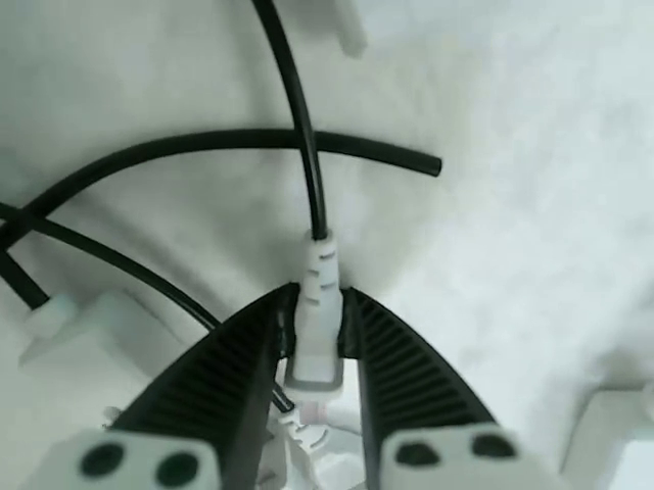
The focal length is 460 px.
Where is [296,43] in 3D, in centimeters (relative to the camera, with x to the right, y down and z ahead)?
(-0.8, -4.1, 9.3)

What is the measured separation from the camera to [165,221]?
0.11 metres

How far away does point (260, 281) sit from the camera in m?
0.12

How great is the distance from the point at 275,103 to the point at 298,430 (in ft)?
0.30

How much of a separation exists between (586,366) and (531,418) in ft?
0.07

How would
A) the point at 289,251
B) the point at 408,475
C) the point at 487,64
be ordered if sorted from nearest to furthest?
the point at 408,475 → the point at 487,64 → the point at 289,251

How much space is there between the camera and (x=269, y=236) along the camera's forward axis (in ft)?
0.37

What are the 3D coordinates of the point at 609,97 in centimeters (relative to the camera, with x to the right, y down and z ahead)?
(5.6, -3.1, 9.5)

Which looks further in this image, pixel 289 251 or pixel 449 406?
pixel 289 251

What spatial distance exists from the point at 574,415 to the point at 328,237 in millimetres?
93

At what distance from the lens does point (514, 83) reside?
95mm

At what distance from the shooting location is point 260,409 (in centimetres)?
10.1

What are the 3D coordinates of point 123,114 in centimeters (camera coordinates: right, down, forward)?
(-4.6, -2.8, 10.0)

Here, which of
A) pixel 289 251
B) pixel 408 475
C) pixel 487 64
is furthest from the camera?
pixel 289 251

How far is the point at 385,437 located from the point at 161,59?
8.6 cm

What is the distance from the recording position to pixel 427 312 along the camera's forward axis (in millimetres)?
121

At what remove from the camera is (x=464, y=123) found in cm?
9.9

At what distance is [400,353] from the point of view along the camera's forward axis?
0.10 m

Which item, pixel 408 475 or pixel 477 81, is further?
pixel 477 81

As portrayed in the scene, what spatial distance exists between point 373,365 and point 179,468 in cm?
4.4

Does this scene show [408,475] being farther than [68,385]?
No

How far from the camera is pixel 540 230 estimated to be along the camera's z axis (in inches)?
4.30

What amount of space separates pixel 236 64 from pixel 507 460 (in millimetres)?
88
